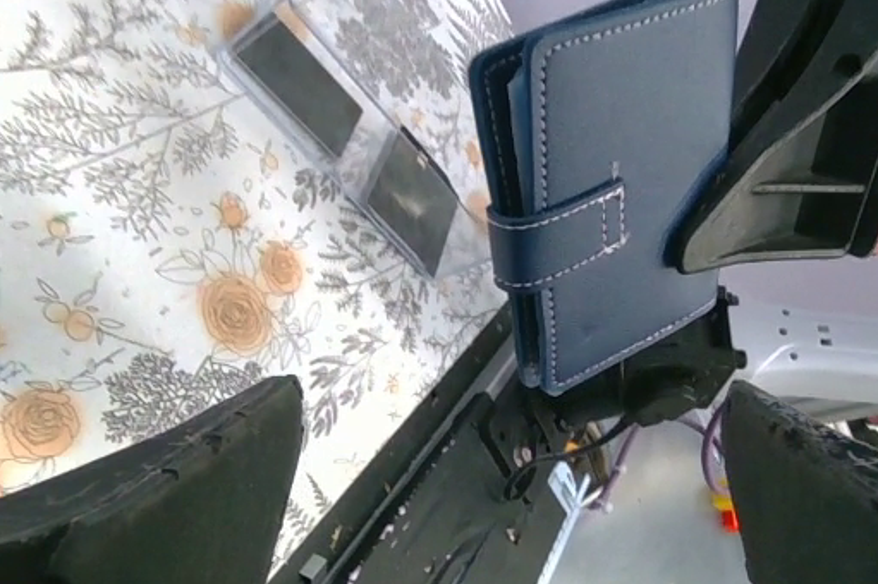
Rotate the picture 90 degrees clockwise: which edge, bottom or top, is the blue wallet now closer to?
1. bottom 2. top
1.

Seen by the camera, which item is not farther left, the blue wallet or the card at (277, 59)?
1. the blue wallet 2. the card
1.

